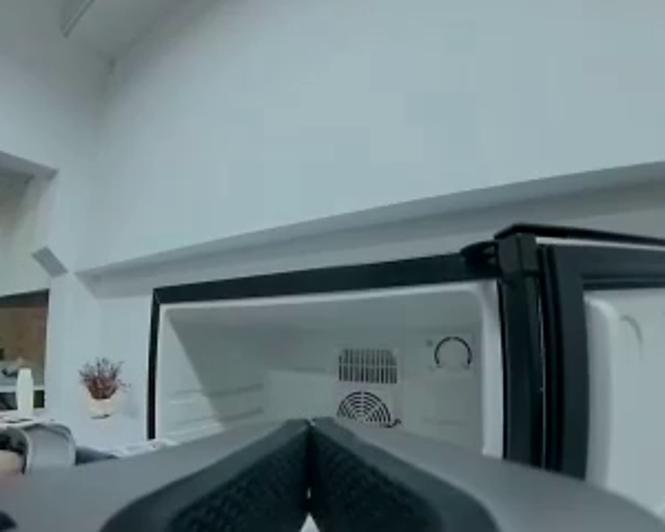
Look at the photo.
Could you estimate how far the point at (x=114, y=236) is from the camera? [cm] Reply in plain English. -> Along the camera's viewing axis, the point at (x=114, y=236) is 154.8 cm out.
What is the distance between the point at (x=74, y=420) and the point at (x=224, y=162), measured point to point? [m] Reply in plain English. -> distance from the point at (x=74, y=420) to the point at (x=224, y=162) is roughly 1.703 m
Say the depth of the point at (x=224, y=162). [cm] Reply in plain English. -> The point at (x=224, y=162) sits 117.8 cm from the camera.
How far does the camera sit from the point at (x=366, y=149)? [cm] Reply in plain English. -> From the viewpoint of this photo, the point at (x=366, y=149) is 90.2 cm away.
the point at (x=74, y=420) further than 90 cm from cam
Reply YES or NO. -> YES
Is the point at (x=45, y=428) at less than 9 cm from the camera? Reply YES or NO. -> NO
